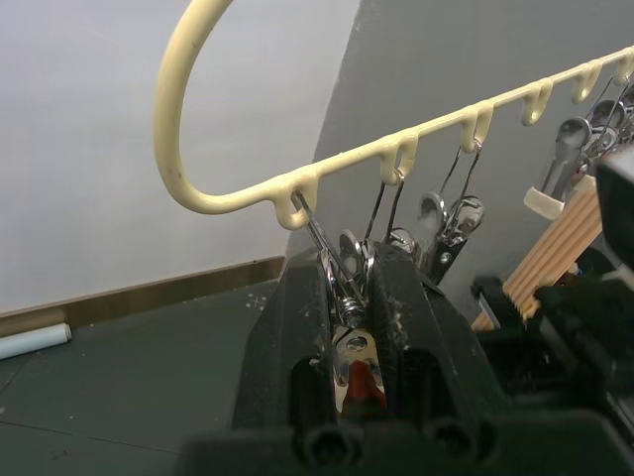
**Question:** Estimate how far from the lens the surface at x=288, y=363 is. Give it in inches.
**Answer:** 2.5in.

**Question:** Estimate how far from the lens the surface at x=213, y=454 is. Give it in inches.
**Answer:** 1.9in.

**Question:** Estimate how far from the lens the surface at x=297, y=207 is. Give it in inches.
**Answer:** 4.2in.

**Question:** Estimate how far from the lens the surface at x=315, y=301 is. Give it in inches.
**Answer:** 3.0in.

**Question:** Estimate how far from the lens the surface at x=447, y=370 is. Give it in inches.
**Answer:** 2.5in.

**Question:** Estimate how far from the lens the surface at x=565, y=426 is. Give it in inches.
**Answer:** 1.9in.

